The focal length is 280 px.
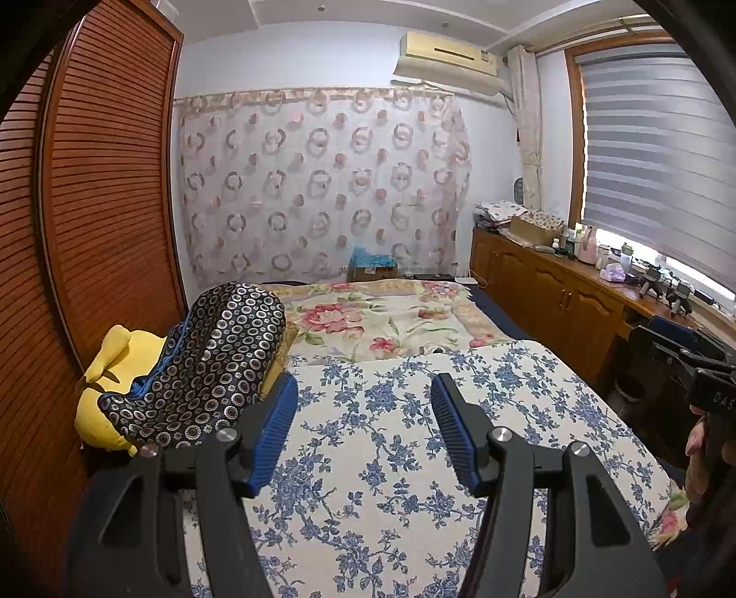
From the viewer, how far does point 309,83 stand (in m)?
1.525

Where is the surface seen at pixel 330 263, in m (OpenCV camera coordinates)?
(-0.262, -0.320, 2.113)

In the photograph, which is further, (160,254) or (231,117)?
(231,117)

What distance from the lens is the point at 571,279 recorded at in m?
1.222

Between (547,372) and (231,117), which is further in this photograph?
(231,117)

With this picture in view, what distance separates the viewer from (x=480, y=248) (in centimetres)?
212.8

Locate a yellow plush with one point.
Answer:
(115, 368)

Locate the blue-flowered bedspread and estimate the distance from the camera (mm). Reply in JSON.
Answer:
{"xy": [414, 460], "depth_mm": 296}

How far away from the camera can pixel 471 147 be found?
189.1cm

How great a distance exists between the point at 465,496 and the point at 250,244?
6.767 ft

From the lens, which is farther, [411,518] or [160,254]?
[160,254]

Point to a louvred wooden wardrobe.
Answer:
[101, 207]

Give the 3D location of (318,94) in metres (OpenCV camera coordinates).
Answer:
(-0.333, -1.498, 1.573)

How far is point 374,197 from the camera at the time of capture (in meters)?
1.972

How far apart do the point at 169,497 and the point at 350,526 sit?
240mm

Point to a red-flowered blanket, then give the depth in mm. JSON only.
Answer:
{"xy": [377, 318], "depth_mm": 1193}

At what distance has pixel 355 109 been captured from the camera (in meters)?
1.667

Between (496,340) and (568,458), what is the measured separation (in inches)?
42.43

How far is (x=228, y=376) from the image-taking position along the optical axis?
0.293m

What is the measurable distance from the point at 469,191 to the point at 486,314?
50.48 inches

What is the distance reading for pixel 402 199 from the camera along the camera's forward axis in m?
2.005
